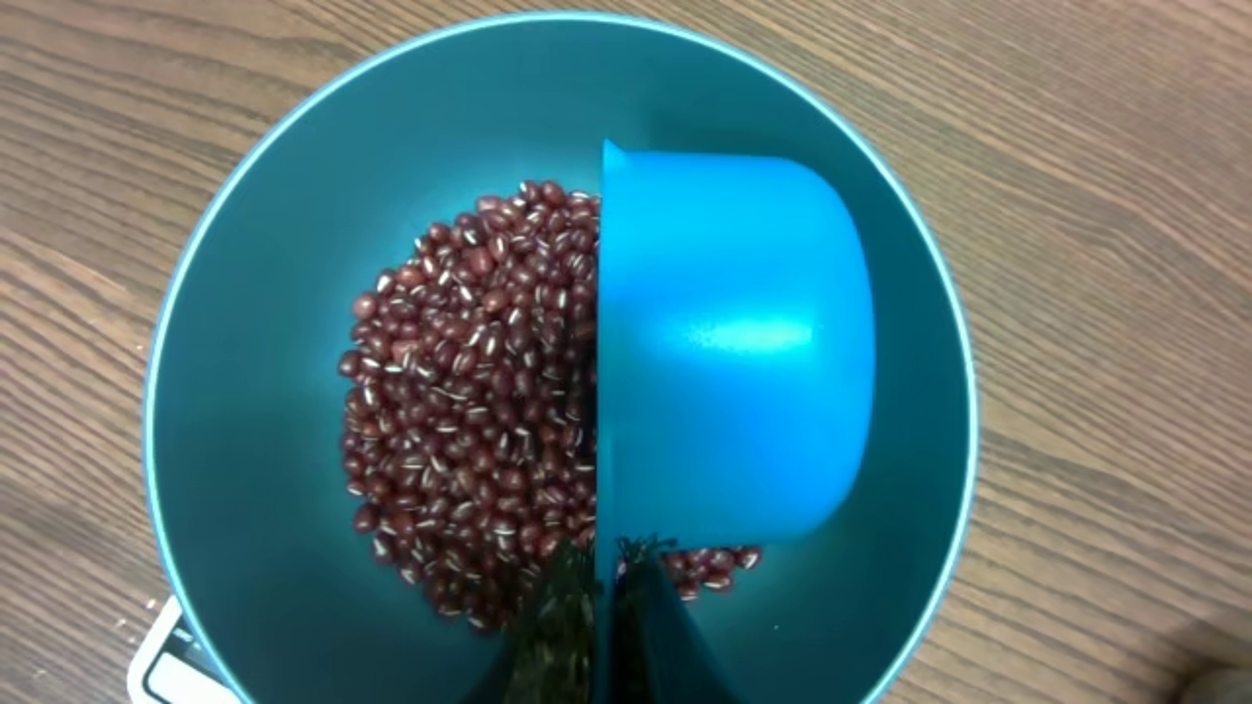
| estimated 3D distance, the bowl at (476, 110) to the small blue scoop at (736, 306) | 9.2cm |
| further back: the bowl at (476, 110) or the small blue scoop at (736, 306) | the bowl |
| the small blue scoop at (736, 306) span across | 4.6cm |
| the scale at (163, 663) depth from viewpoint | 19.3cm |
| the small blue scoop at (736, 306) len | 7.1cm |
